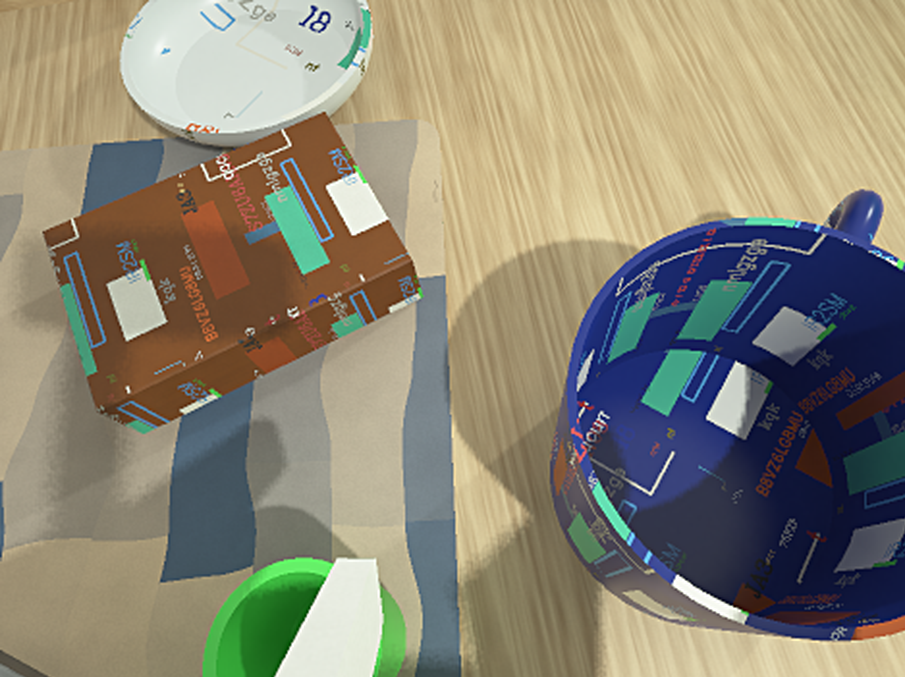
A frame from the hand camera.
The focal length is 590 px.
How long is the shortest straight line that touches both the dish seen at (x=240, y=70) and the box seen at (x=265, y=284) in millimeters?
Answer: 8
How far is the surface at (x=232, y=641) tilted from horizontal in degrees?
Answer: 89
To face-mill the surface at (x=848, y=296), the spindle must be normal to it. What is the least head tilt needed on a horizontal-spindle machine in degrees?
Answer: 0
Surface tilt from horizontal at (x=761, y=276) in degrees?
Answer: 90
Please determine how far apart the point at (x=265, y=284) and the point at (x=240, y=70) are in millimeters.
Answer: 138
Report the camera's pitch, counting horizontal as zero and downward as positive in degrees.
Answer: 64
